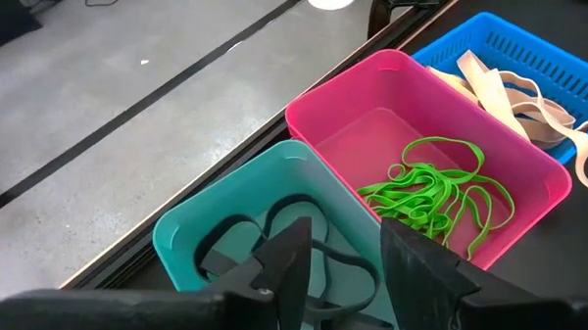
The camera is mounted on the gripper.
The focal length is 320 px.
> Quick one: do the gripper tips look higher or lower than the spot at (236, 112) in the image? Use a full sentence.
In the image, the gripper tips appear lower than the spot at (236, 112).
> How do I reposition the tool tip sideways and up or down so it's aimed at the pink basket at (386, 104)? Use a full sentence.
Lining the jaws up with the pink basket at (386, 104) requires a translation of 6.2 cm right and 1.6 cm up.
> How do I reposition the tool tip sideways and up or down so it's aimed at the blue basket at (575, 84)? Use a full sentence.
Lining the jaws up with the blue basket at (575, 84) requires a translation of 22.4 cm right and 3.9 cm up.
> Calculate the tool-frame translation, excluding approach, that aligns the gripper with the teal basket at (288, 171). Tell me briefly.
Move 3.4 cm left and 2.9 cm down.
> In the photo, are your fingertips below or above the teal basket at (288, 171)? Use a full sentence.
In the photo, the fingertips are below the teal basket at (288, 171).
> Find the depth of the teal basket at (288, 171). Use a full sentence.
Along the camera's viewing axis, the teal basket at (288, 171) is 26.4 cm out.
